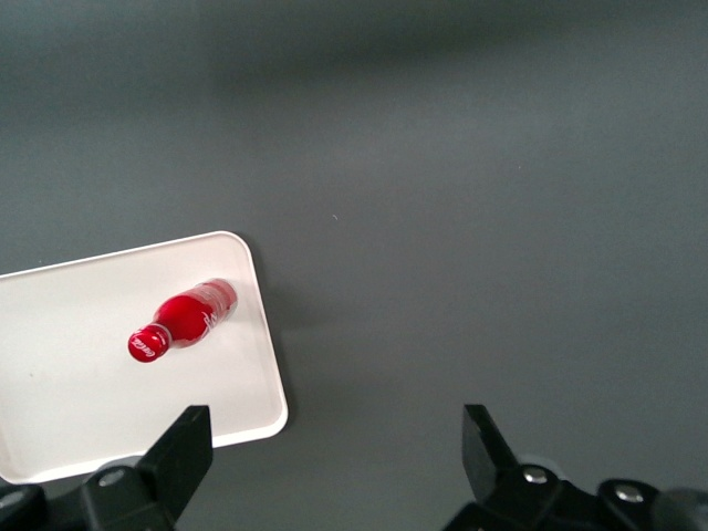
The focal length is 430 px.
Estimate depth: the tray seen at column 65, row 410. (Unit: inches) No need to be exact. Roughly 21 in.
depth of the coke bottle seen at column 180, row 320
(Unit: inches) No need to be exact. Roughly 15 in.
What distance is the spot at pixel column 453, row 310 from the camera at? (Unit: inches) No need to be exact. Roughly 21 in.
